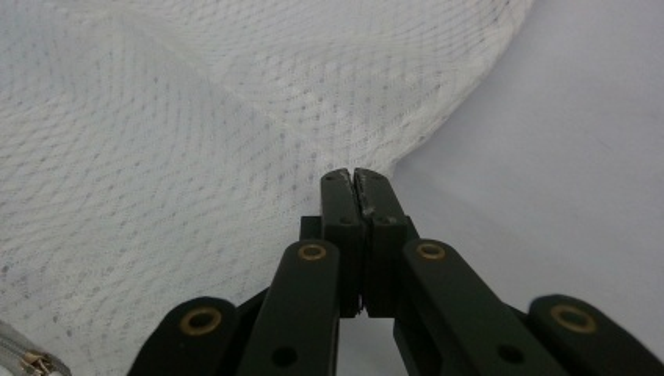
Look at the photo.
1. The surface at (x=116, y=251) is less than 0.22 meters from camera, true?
Yes.
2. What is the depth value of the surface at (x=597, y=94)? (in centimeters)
14.4 centimeters.
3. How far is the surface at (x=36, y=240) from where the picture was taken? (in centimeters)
12.3 centimeters.
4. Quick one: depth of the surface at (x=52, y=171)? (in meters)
0.143 meters.
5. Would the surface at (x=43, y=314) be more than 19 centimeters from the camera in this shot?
No.
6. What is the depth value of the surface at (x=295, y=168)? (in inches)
4.8 inches.
